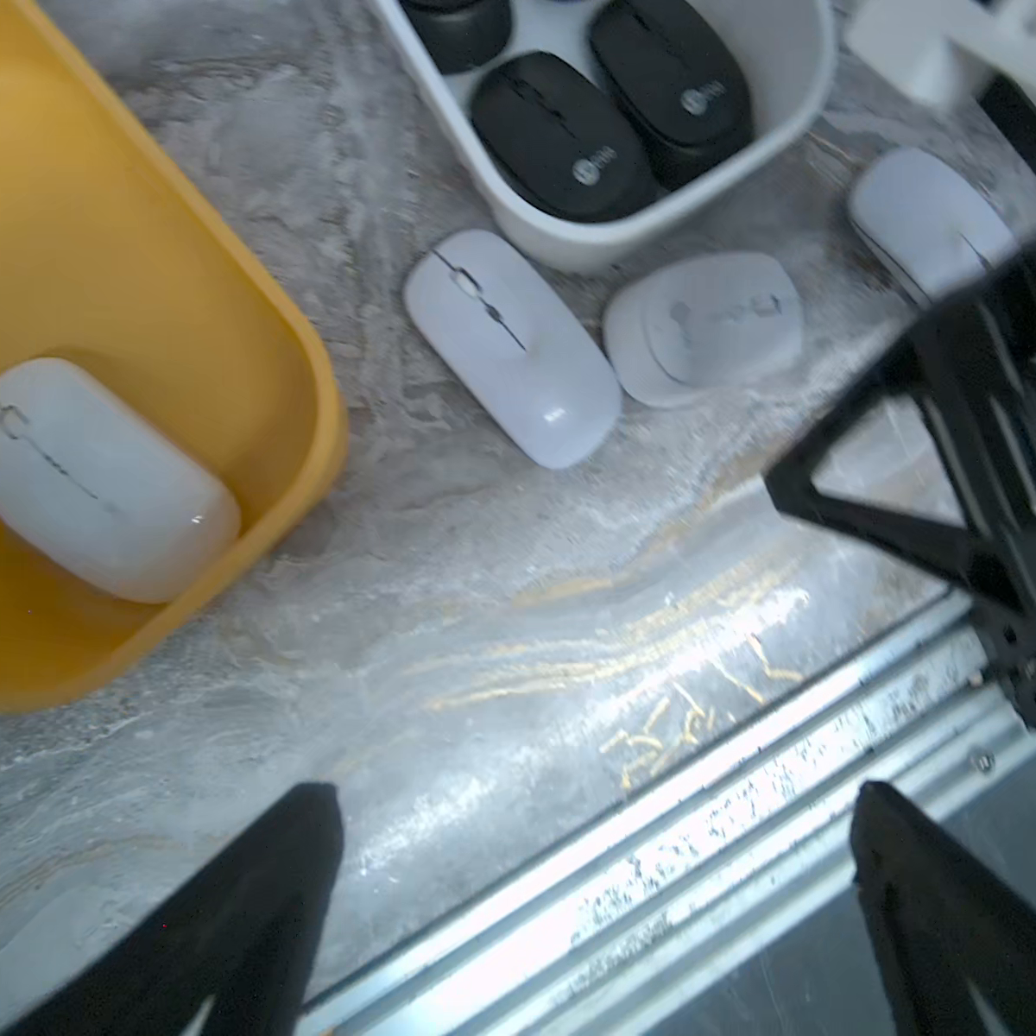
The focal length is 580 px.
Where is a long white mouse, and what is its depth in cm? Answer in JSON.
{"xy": [922, 217], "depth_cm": 29.3}
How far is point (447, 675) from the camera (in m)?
0.27
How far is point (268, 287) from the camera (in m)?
0.20
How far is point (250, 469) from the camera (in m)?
0.26
